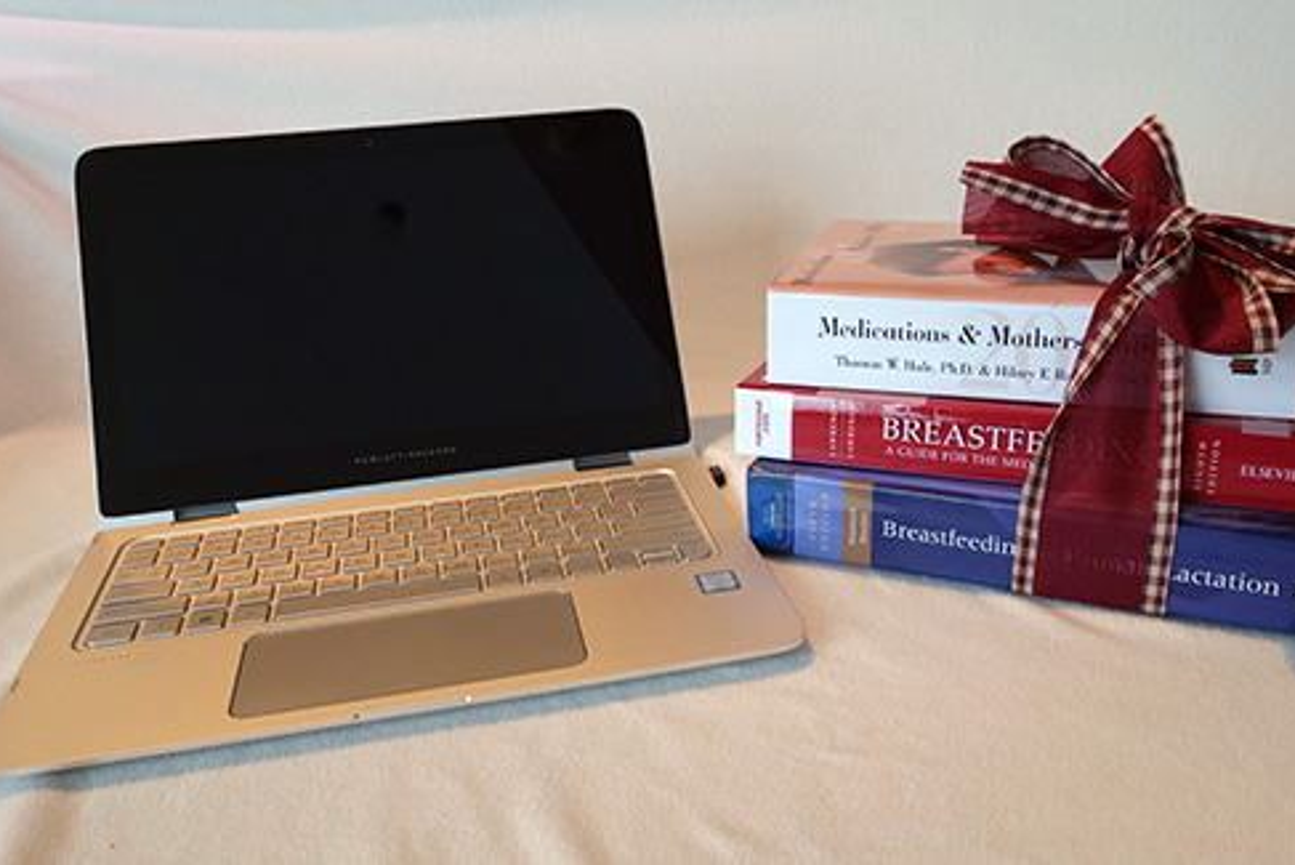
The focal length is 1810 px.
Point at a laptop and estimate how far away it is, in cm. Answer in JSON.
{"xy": [381, 445], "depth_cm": 85.7}
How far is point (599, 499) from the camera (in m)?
0.849
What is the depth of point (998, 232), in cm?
81.8
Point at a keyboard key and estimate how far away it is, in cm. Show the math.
Pixel: (376, 597)
Edge pixels: (275, 613), (479, 581)
Apparent span = sqrt((479 - 275)^2 + (613 - 581)^2) = 206 px
Real span: about 8.9 cm
Distance from the camera = focal length * real span / apparent span = 1810 * 8.9 / 206 = 78.2 cm
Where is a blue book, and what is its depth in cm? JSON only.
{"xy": [982, 544], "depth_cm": 78.6}
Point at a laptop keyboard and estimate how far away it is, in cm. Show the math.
Pixel: (392, 560)
Edge pixels: (94, 608), (690, 512)
Apparent span = sqrt((690 - 94)^2 + (608 - 512)^2) = 604 px
Real span: about 27.0 cm
Distance from the camera = focal length * real span / apparent span = 1810 * 27.0 / 604 = 80.9 cm
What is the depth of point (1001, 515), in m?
0.775
